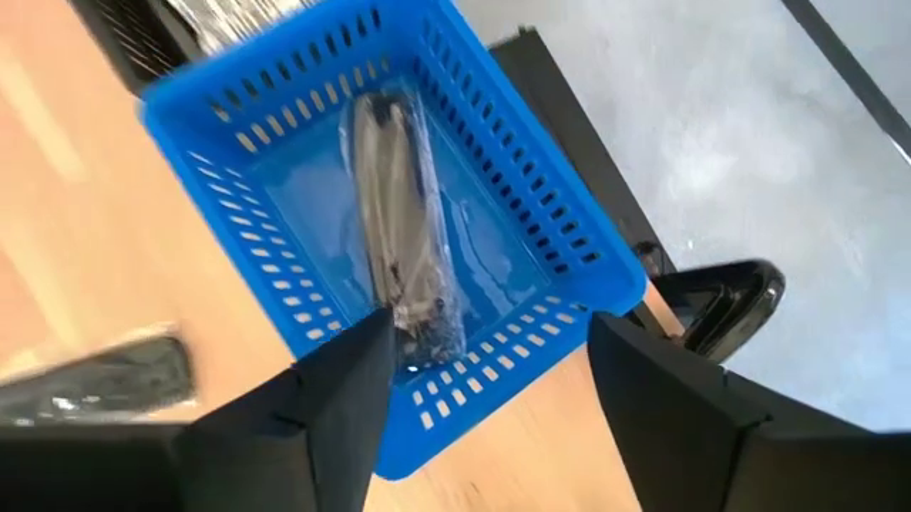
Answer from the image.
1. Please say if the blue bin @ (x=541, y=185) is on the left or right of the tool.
right
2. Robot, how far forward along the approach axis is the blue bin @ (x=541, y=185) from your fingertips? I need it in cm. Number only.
8.4
